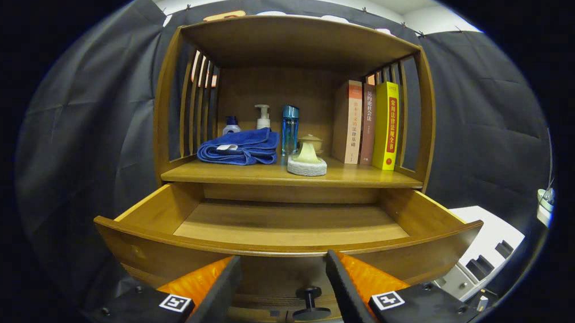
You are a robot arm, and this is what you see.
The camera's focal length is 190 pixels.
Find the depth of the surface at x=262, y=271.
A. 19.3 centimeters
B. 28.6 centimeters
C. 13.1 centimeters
C.
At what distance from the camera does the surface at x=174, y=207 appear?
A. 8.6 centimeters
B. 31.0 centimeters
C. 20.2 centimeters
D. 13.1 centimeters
B.
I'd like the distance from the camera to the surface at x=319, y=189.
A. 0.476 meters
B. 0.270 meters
A.
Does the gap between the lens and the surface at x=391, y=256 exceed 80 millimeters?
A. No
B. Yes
B.
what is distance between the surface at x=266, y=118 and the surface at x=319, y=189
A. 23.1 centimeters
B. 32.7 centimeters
B.
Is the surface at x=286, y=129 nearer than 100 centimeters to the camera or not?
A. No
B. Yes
B.
